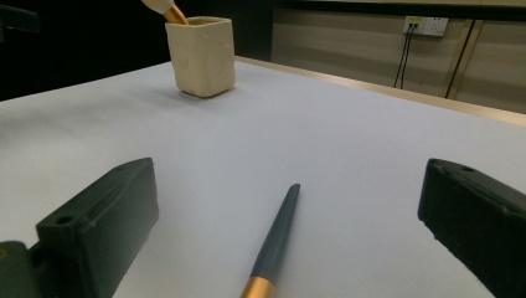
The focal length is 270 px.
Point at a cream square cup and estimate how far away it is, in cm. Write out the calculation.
Pixel: (201, 40)
Edge pixels: (171, 61), (234, 52)
Size in the image = sqrt((234 - 171)^2 + (61 - 52)^2) = 64 px
Actual size: about 9.9 cm
Distance = focal length * actual size / size in the image = 270 * 9.9 / 64 = 41.8 cm
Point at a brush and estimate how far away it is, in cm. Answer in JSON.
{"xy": [174, 15], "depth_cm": 39.1}
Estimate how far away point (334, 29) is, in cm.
146.1
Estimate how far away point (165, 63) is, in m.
0.618
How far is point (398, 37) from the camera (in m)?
1.299
